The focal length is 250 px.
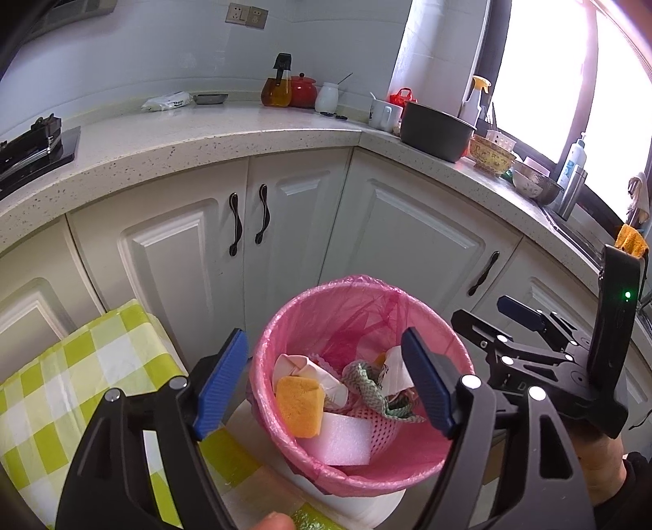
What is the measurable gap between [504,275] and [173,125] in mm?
715

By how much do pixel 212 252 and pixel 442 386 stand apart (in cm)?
42.6

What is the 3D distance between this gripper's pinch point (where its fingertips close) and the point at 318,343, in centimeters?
24.4

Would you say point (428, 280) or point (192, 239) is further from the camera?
point (428, 280)

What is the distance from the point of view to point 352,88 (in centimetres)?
68.3

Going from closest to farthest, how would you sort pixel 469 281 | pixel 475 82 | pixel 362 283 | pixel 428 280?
pixel 362 283 < pixel 469 281 < pixel 428 280 < pixel 475 82

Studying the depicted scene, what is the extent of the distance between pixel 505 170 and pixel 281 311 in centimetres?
72.7

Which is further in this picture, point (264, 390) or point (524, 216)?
point (524, 216)

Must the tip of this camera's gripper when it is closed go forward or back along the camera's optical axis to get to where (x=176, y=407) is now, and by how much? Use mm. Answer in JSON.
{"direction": "back", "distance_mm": 70}

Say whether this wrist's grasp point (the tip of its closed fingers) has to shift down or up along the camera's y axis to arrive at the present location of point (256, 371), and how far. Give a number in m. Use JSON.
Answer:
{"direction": "down", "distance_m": 0.052}

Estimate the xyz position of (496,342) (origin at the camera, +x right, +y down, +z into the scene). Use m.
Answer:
(0.112, 0.048, 0.131)

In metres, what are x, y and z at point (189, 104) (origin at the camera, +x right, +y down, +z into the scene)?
(-0.419, -0.505, 0.572)

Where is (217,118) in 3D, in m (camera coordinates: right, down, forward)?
(-0.199, -0.278, 0.376)

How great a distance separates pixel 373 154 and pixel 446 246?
0.27 m

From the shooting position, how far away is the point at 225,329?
0.57 meters

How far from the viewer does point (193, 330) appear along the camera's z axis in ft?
1.56

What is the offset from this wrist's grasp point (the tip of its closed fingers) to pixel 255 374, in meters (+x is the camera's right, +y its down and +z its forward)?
(-0.058, 0.054, 0.062)

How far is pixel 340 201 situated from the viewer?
2.180ft

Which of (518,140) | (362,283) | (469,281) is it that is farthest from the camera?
(518,140)

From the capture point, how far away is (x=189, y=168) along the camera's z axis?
0.29 metres

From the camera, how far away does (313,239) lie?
0.69 metres

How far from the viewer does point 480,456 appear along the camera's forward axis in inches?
1.62

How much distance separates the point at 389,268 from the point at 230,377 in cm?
60.6

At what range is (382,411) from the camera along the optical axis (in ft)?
0.83

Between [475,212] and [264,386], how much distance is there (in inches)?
19.63

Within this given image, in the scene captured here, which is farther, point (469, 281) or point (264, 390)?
point (469, 281)

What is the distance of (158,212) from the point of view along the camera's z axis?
0.29 meters
